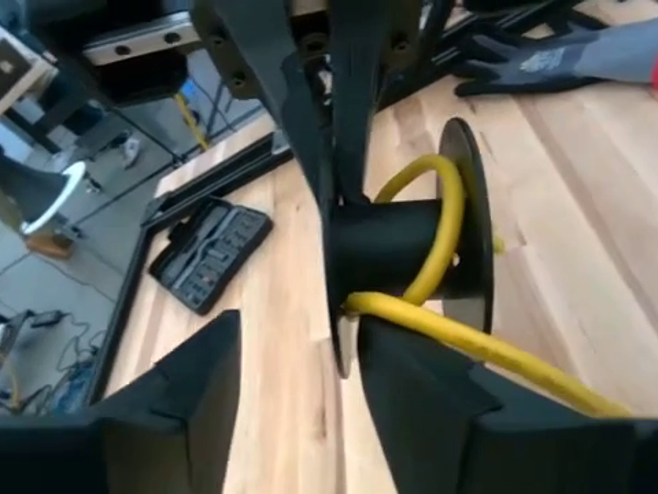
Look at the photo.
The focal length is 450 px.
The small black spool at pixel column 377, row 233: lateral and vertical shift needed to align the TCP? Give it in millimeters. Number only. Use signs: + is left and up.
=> (-20, 20)
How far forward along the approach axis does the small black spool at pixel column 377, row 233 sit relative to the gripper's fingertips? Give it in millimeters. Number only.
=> 15
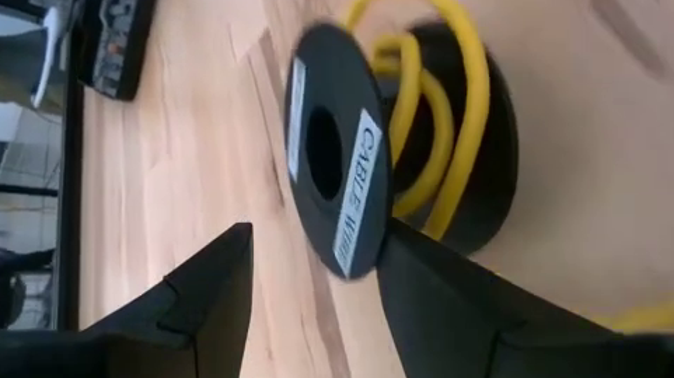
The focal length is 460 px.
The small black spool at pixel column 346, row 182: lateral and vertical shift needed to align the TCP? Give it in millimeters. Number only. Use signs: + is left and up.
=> (-5, 15)
